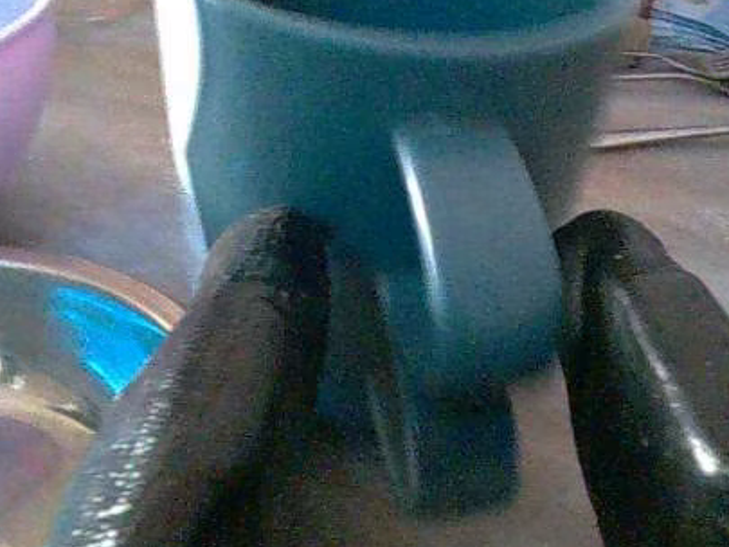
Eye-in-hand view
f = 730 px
So how far away from us is the mug handle at pixel 461,292 in this picture?

about 2.9 inches

what depth is pixel 269,155 at

about 3.9 inches

What is the distance between pixel 191,119 and the mug handle at pixel 461,292, measured point to point?

about 2.2 inches

what's the real distance pixel 197,144 to pixel 269,155

about 0.8 inches

I want to know how far pixel 467,96 is from pixel 94,110.

about 8.7 inches

What is the Euclidean distance between pixel 476,367 and pixel 679,96?

about 10.2 inches

